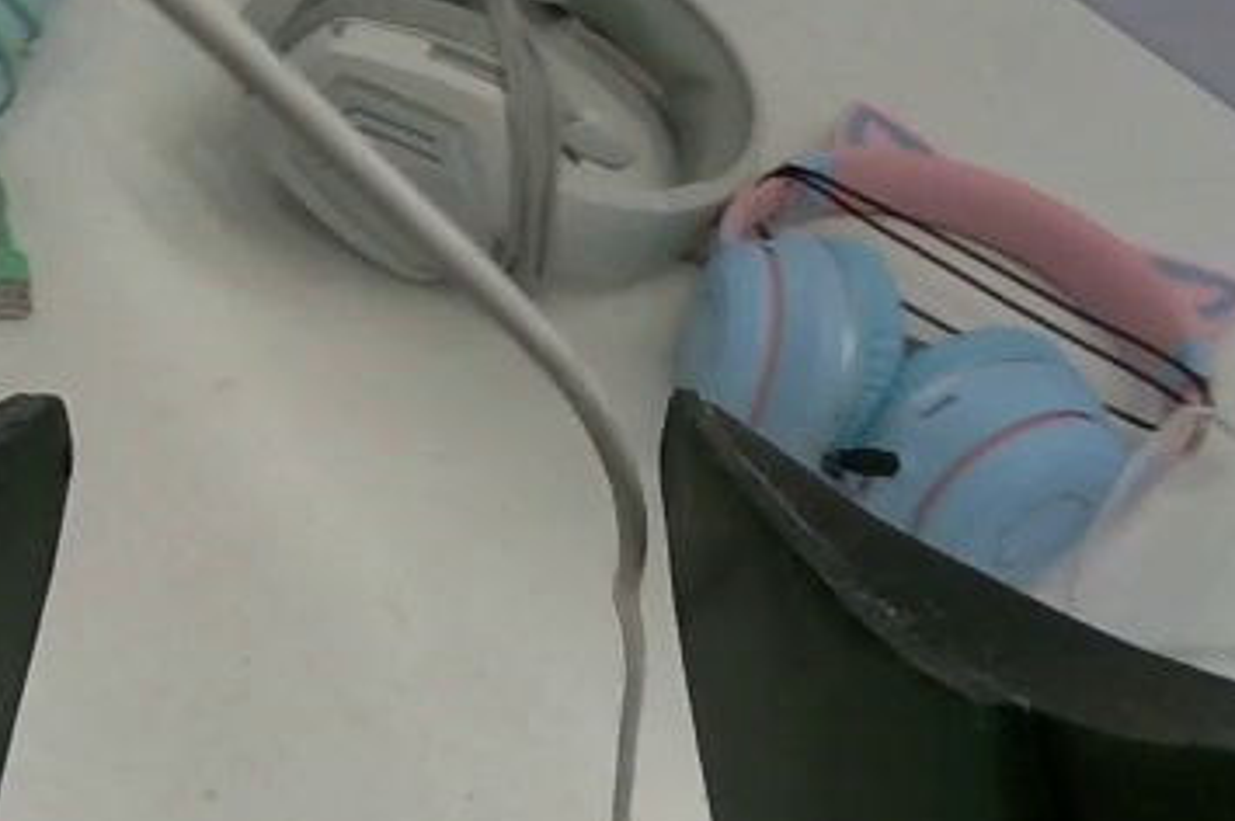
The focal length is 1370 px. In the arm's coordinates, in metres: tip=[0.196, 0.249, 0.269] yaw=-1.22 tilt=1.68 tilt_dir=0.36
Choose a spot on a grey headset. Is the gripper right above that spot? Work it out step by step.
Grey headset: at (506, 92)
Where the gripper would land: below the image
Offset right in the image ~ 0.050 m
Offset up in the image ~ 0.271 m
Image right, in the arm's axes = (cos(yaw), sin(yaw)) = (cos(-1.22), sin(-1.22)) = (0.344, -0.939)
Image up, in the arm's axes = (-sin(yaw), cos(yaw)) = (0.939, 0.344)
Move = offset right * image right + offset up * image up = 0.050 * (0.344, -0.939) + 0.271 * (0.939, 0.344) = (0.272, 0.046) m
Goal = tip + move = (0.196, 0.249) + (0.272, 0.046) = (0.468, 0.295) m
Length of the move = sqrt(0.272**2 + 0.046**2) = 0.276 m
Lined up (within 0.02 m)? 0.276 >= 0.02, so no
